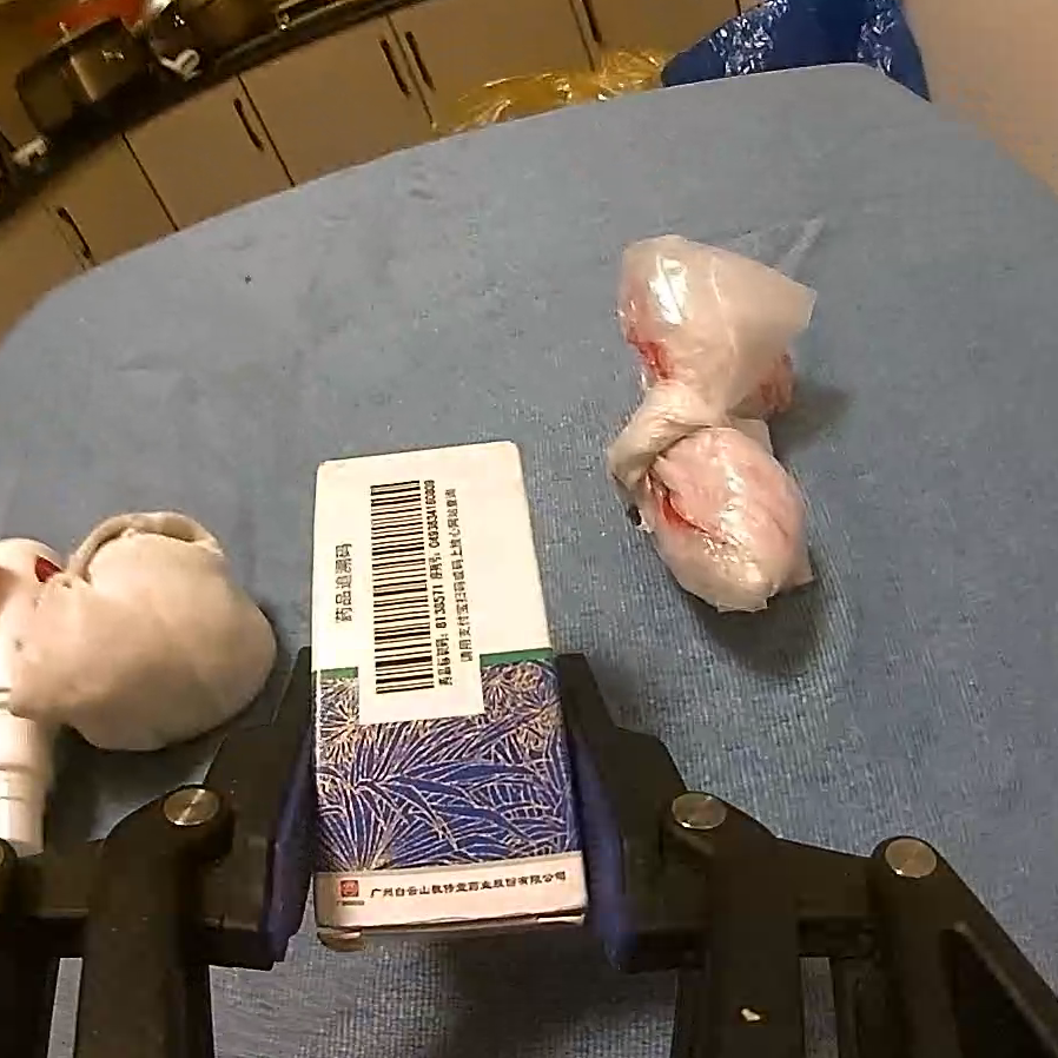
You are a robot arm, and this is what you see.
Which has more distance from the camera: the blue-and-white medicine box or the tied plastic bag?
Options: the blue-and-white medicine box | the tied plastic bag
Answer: the tied plastic bag
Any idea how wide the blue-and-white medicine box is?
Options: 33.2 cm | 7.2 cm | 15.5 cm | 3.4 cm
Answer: 3.4 cm
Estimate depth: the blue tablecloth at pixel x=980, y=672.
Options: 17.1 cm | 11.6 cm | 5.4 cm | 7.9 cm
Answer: 11.6 cm
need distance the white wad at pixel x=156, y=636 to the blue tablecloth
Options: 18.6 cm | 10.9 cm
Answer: 18.6 cm
